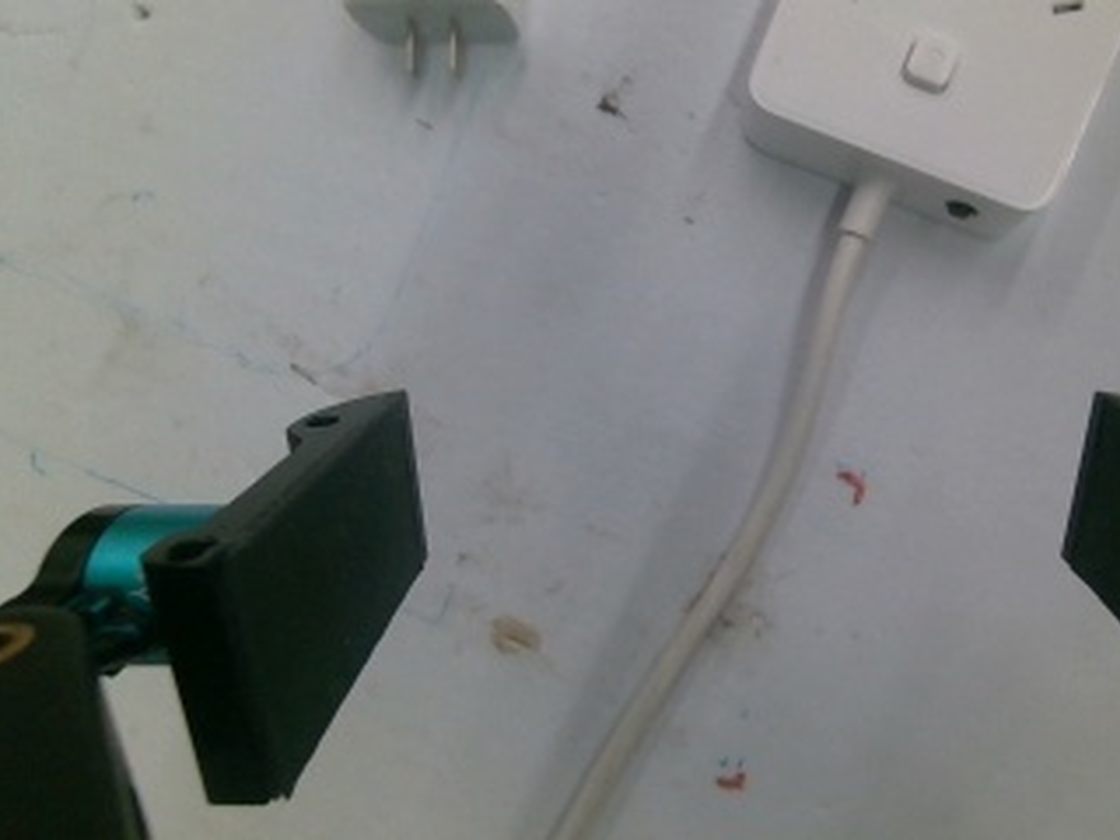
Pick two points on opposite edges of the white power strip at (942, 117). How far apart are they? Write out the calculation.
True size ≈ 8.7 cm
Endpoints: (747, 117), (1086, 117)
Apparent size = 1086 − 747 = 339 px
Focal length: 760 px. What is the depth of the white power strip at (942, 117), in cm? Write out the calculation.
Depth = focal length × true size / apparent size = 760 × 8.7 / 339 = 19.5 cm
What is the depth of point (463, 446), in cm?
23.4
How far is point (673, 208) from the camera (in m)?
0.23
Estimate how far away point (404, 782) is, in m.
0.23
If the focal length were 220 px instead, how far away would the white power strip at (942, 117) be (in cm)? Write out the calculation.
Depth = focal length × true size / apparent size = 220 × 8.7 / 339 = 5.6 cm
